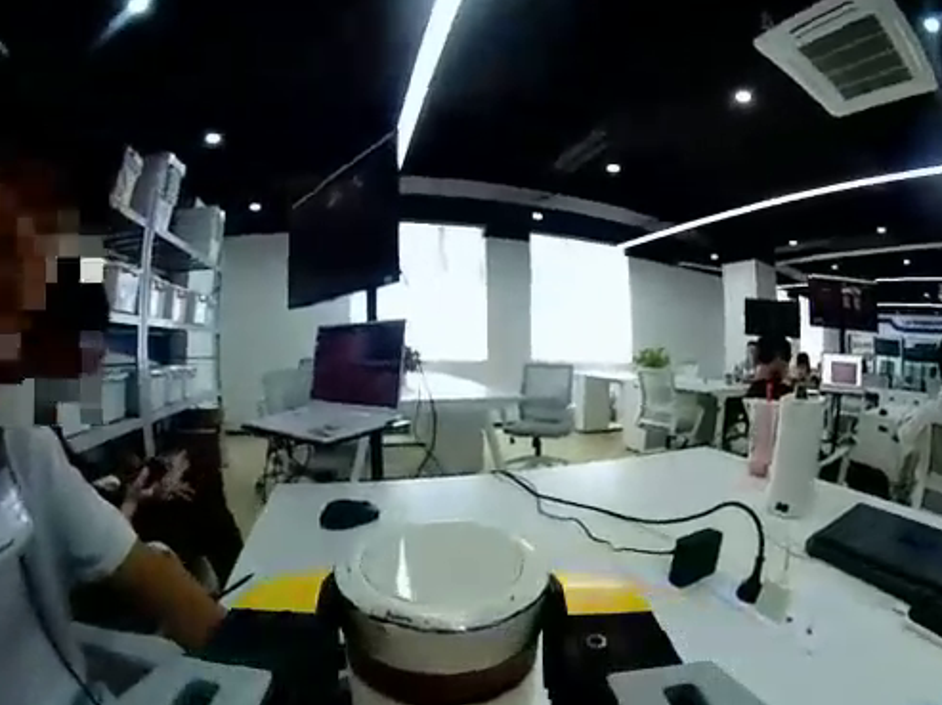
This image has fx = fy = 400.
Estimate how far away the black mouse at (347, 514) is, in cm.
64.8
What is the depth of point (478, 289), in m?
4.863
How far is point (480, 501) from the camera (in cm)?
74.1
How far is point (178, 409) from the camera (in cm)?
230.7
